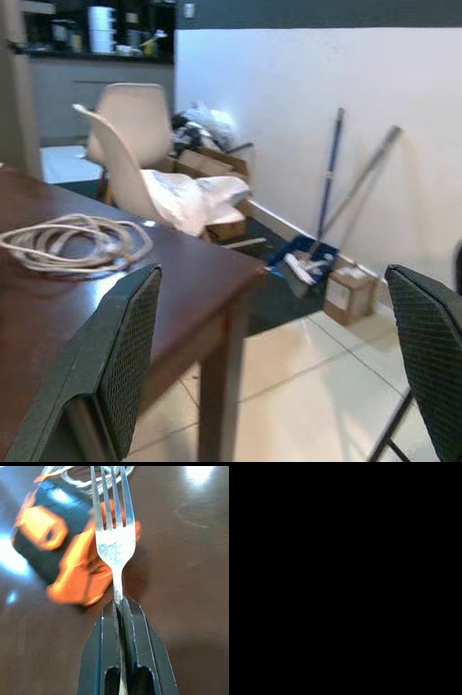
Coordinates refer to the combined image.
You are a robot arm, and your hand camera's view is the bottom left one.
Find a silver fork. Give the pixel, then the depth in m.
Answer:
(113, 544), 0.117 m

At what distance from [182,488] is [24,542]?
0.627 ft

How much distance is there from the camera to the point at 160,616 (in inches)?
6.74

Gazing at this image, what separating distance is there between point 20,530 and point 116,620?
136mm

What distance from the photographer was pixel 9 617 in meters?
0.215

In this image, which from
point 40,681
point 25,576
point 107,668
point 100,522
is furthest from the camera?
point 25,576

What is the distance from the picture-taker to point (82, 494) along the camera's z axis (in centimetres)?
16.1

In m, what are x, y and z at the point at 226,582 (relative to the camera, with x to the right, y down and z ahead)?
(0.096, 0.002, 0.171)

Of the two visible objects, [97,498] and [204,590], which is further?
[204,590]

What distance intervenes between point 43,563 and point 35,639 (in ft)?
0.285

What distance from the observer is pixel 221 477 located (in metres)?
0.229

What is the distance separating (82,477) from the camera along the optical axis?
29.4 centimetres

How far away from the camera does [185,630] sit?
160 millimetres

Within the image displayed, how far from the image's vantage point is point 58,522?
15.2 cm

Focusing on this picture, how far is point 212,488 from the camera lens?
8.84 inches

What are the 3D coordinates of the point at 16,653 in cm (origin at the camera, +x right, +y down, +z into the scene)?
(-10.1, 7.5, 19.2)

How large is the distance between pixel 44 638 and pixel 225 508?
231 millimetres

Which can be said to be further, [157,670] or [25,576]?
[25,576]
